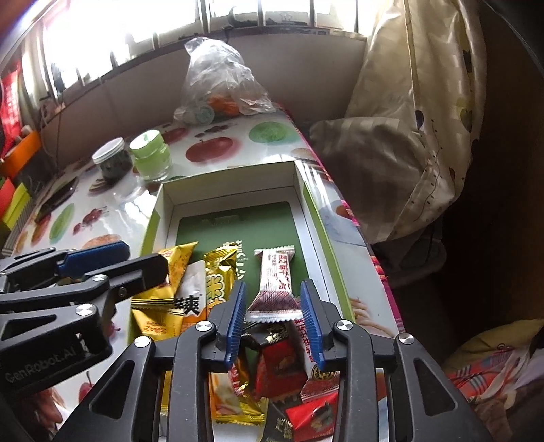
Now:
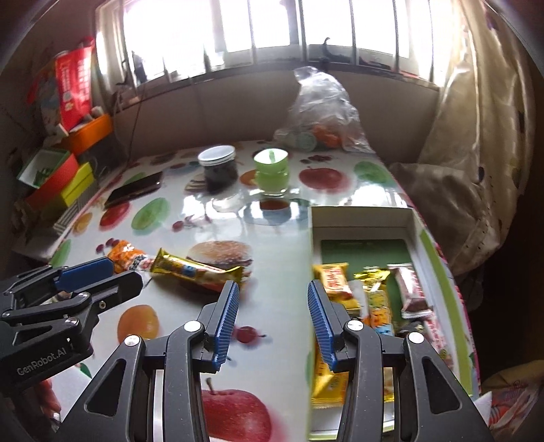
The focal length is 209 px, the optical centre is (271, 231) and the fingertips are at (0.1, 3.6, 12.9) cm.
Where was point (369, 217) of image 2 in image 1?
[237, 181]
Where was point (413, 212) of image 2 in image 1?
[298, 166]
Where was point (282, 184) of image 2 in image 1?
[159, 164]
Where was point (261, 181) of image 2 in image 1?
[141, 167]
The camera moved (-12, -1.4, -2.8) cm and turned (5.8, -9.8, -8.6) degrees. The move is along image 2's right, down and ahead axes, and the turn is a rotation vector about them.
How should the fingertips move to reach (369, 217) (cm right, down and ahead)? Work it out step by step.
In image 1: (237, 181)
Lens distortion: too large to triangulate
Depth: about 25.1 cm
Right of the camera: about 12.8 cm
Down from the camera: about -1.9 cm
From the fingertips = (right, down, depth) - fingertips = (12.8, -1.9, 25.1) - (0.1, 3.6, 12.9) = (12.7, -5.5, 12.2) cm
Would the fingertips close on that exact spot? no
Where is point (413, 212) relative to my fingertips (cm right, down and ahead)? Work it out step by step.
In image 1: (298, 166)
Lens distortion: too large to triangulate
Depth: about 23.0 cm
Right of the camera: about 18.9 cm
Down from the camera: about -2.5 cm
From the fingertips = (right, down, depth) - fingertips = (18.9, -2.5, 23.0) - (0.1, 3.6, 12.9) = (18.8, -6.1, 10.1) cm
Would the fingertips close on that exact spot? no
